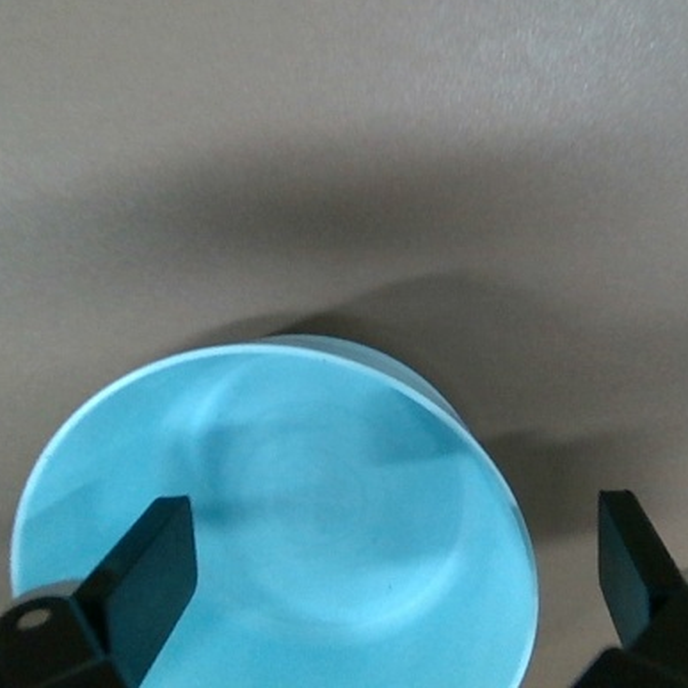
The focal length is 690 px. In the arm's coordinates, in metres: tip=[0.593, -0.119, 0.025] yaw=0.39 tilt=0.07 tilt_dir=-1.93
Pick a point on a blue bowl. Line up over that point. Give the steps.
Blue bowl: at (365, 555)
Going straight down, the gripper lands at: (409, 455)
Offset right in the picture ≈ -0.014 m
Offset up in the picture ≈ -0.032 m
Picture right, in the arm's axes = (cos(yaw), sin(yaw)) = (cos(0.39), sin(0.39)) = (0.925, 0.380)
Picture up, in the arm's axes = (-sin(yaw), cos(yaw)) = (-0.380, 0.925)
Move = offset right × picture right + offset up × picture up = -0.014 × (0.925, 0.380) + (-0.032) × (-0.380, 0.925) = (-0.001, -0.035) m
Target = tip + move = (0.593, -0.119) + (-0.001, -0.035) = (0.592, -0.154) m
Distance to move = √((-0.001)² + (-0.035)²) = 0.035 m
Already lined up (within 0.02 m)? 0.035 ≥ 0.02, so no
